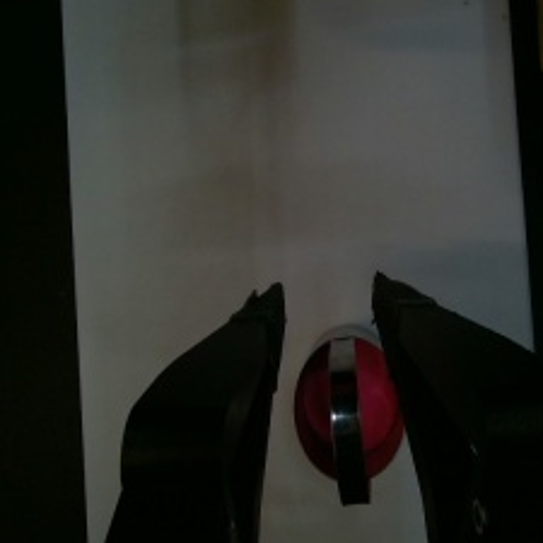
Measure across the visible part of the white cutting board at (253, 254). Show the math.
Physical size ≈ 27.0 cm
Endpoints: (75, 263), (523, 242)
Size in the image = √((523 − 75)² + (263 − 242)²) = 448 px
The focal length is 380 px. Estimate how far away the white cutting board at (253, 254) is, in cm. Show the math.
Depth = focal length × physical size / size in the image = 380 × 27.0 / 448 = 22.9 cm
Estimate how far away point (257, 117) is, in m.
0.226
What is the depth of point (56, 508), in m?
0.241
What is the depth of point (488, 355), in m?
0.085
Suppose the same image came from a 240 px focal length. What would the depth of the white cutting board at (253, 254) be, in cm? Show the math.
Depth = focal length × physical size / size in the image = 240 × 27.0 / 448 = 14.5 cm
